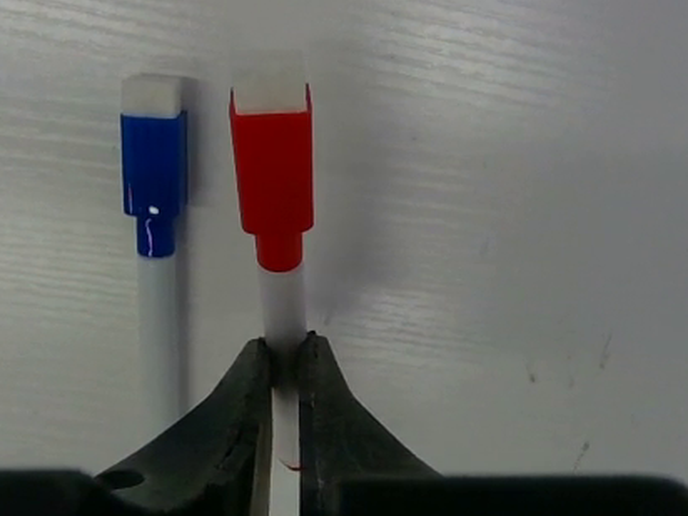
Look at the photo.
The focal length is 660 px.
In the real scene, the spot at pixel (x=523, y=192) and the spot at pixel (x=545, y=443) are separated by 7.4 cm, point to point.
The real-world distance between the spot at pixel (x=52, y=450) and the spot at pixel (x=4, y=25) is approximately 11.4 cm.
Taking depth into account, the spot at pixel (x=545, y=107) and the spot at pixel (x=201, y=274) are 9.1 cm apart.
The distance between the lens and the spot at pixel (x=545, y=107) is 15.2 cm.
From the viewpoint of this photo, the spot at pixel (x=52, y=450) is 18.3 cm away.
